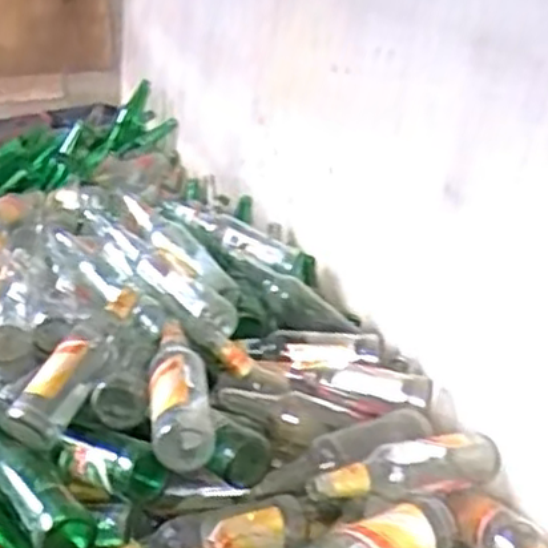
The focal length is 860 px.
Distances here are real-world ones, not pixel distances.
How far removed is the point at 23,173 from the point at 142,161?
35.8cm

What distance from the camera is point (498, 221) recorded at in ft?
3.679

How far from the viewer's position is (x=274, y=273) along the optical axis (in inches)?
53.76

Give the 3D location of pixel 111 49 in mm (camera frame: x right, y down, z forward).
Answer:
(-487, -670, 2553)

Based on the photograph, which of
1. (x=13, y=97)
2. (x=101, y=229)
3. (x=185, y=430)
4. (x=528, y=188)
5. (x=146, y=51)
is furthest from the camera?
(x=13, y=97)

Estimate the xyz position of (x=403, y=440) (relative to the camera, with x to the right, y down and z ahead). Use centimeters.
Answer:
(15.3, 19.9, 104.5)

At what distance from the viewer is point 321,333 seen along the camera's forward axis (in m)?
1.261

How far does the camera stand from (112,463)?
966 mm

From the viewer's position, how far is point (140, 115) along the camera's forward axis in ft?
7.380

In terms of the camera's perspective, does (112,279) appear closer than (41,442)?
No

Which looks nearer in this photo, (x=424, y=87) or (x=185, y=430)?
(x=185, y=430)

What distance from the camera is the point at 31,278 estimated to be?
119.1 cm

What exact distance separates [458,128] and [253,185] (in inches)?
29.61

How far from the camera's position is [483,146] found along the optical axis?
3.451 feet

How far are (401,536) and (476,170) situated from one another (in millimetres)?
445

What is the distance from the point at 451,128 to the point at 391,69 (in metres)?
0.143

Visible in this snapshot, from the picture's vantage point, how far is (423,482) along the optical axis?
3.415 ft

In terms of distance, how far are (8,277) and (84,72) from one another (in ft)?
5.159

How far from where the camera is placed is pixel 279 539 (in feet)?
3.164

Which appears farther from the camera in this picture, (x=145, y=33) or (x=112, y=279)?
(x=145, y=33)

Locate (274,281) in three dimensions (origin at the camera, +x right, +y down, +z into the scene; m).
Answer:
(0.000, 0.011, 1.340)

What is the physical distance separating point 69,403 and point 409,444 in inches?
16.27

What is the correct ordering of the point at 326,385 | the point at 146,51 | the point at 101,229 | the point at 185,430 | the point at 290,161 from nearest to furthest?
the point at 185,430, the point at 326,385, the point at 101,229, the point at 290,161, the point at 146,51
